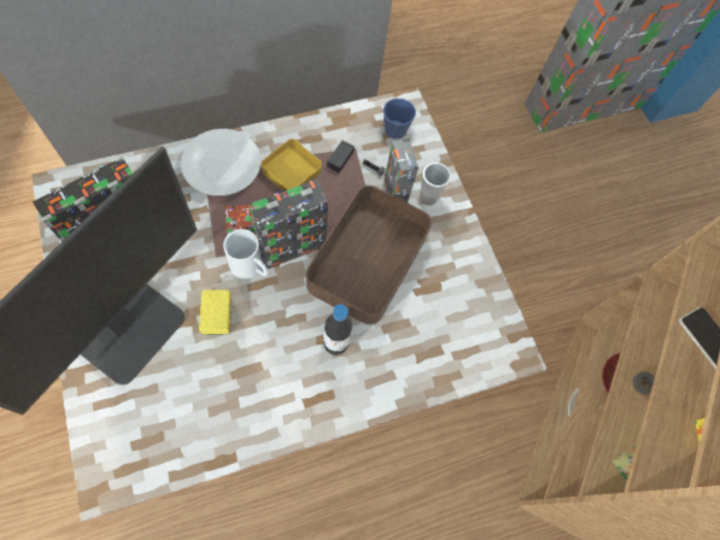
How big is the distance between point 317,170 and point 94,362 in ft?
2.369

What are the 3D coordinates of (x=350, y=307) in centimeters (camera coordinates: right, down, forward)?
(-2.3, 8.9, 135.0)

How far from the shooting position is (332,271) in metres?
1.439

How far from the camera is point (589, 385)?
71.34 inches

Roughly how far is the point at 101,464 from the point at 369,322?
0.668 metres

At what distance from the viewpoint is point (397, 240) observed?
1488mm

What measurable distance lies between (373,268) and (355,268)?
46mm

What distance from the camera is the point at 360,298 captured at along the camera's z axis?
141.7cm

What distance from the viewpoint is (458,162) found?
240.6 centimetres

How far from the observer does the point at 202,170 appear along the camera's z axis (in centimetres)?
152.4

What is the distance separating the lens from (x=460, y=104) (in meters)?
2.527

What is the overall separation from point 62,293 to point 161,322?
348mm

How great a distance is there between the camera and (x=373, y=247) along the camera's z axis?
58.05 inches

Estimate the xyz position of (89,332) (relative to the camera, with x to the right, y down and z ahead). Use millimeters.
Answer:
(-559, 128, 1175)

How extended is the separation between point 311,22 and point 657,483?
1.501 metres

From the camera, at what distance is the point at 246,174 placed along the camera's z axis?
152.4 centimetres

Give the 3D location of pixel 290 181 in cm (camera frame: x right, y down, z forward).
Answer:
(-18.7, -23.7, 153.3)
